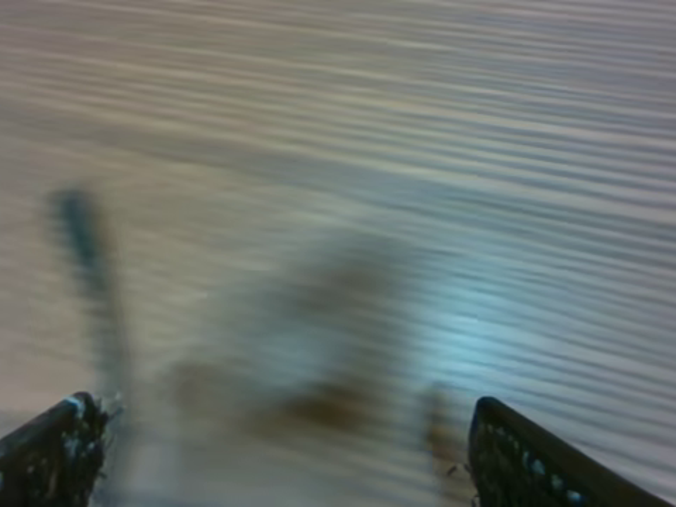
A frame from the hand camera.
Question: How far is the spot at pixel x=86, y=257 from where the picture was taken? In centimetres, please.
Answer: Depth: 14.4 centimetres.

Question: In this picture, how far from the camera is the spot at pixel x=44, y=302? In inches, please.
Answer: Close to 5.6 inches.

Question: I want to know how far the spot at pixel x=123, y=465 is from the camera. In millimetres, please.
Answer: Its depth is about 130 millimetres.

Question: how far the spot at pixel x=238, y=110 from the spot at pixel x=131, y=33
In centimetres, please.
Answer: Somewhere around 5.5 centimetres.

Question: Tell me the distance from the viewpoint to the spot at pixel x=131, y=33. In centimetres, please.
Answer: Its depth is about 16.1 centimetres.

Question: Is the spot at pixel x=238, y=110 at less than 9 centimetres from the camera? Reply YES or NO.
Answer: NO

